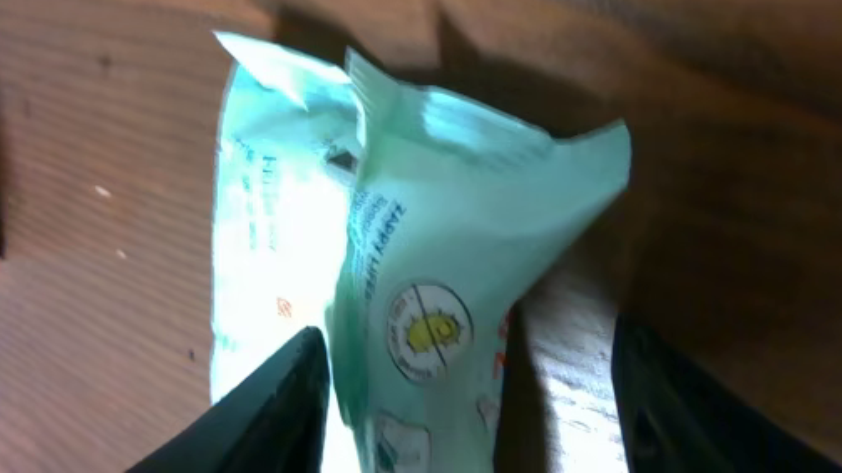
Before approaching the pale green packet @ x=481, y=194, the arm must first move 0.00 metres right and 0.03 metres up.
